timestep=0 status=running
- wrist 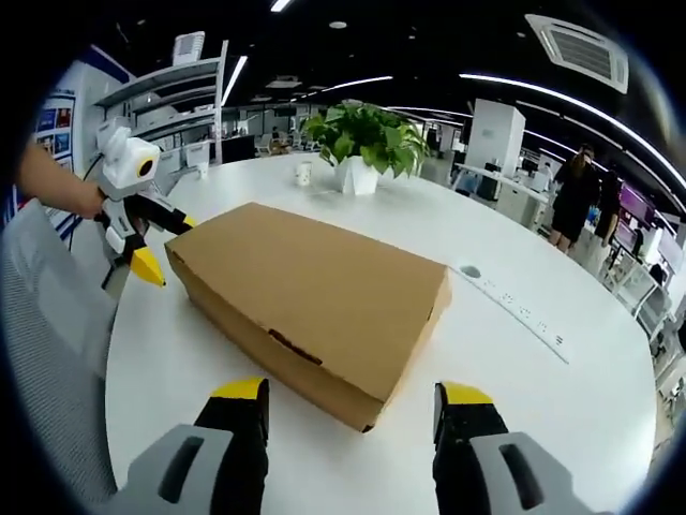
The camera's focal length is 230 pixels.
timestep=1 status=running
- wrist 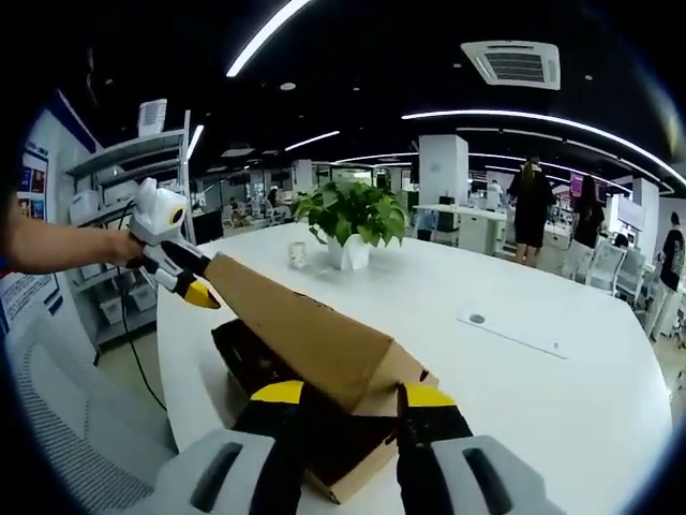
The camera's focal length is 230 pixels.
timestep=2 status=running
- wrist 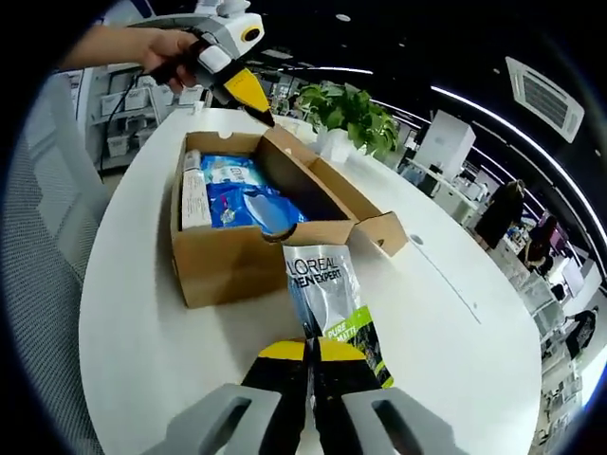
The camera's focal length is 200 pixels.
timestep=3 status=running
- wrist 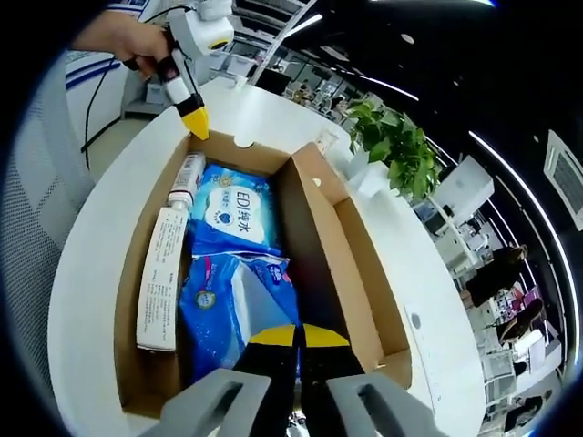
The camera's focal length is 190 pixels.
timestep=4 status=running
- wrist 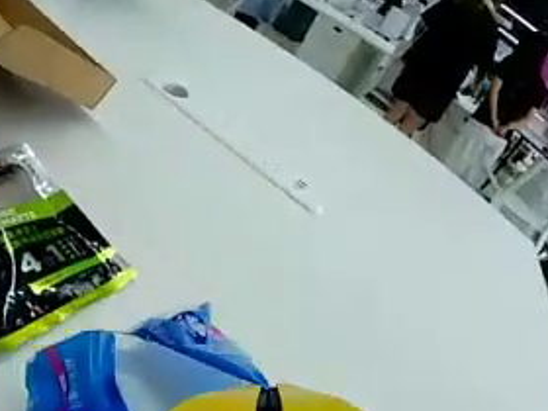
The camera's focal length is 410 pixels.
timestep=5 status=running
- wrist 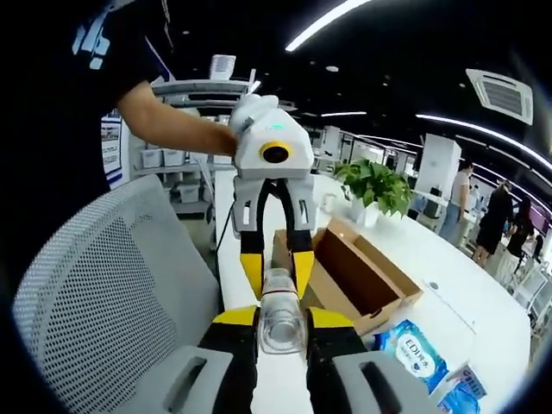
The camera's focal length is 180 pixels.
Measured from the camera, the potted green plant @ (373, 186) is 68.3 cm away.
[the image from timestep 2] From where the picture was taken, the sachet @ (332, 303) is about 12.2 cm away.
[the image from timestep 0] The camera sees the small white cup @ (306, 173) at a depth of 71.4 cm.
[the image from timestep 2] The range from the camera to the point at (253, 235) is 13.4 cm.
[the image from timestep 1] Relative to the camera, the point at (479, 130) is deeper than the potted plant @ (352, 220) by 320.4 cm.
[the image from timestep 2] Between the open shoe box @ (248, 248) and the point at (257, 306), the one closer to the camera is the open shoe box @ (248, 248).
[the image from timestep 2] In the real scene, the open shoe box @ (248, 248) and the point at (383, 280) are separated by 21.3 cm, point to point.
